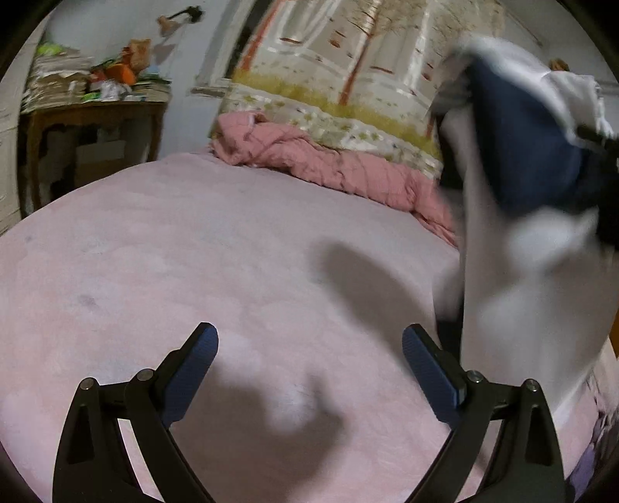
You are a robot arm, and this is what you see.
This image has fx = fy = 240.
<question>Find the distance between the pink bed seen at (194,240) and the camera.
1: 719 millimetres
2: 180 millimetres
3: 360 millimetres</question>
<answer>3</answer>
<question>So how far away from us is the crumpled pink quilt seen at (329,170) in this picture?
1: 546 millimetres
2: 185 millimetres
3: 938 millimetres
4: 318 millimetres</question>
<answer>3</answer>
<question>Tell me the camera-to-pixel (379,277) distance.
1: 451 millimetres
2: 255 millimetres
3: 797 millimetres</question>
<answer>1</answer>
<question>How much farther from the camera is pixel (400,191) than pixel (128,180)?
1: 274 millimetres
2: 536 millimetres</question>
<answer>2</answer>
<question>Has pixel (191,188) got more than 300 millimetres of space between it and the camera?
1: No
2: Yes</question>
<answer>2</answer>
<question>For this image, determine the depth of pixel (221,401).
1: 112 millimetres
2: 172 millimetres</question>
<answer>2</answer>
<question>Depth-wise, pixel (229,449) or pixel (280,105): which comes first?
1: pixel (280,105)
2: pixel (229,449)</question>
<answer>2</answer>
